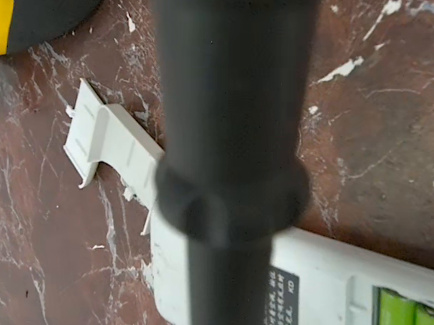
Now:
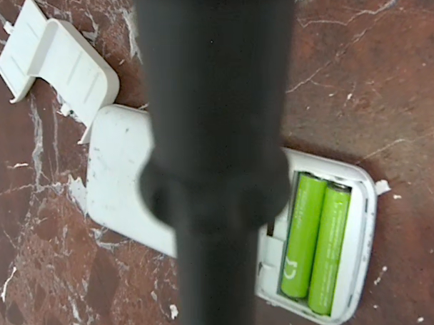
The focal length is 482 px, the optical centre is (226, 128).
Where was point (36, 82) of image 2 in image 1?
[100, 166]
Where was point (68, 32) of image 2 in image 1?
[118, 117]
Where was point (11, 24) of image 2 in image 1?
[71, 107]
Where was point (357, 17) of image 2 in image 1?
[433, 83]
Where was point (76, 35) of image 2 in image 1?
[126, 120]
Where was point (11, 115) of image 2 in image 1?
[83, 198]
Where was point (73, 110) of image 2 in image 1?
[136, 193]
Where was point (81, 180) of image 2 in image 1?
[153, 266]
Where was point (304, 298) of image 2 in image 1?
out of view
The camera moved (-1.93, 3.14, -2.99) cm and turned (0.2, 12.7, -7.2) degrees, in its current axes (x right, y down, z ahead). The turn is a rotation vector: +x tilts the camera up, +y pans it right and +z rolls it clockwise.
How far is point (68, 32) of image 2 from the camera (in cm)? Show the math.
In image 1: (118, 117)
Lens distortion: small, but non-square pixels can throw off triangulation
Depth ~ 23.8 cm
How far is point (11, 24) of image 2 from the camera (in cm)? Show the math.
In image 1: (71, 107)
Lens distortion: small, but non-square pixels can throw off triangulation
Depth ~ 27.8 cm
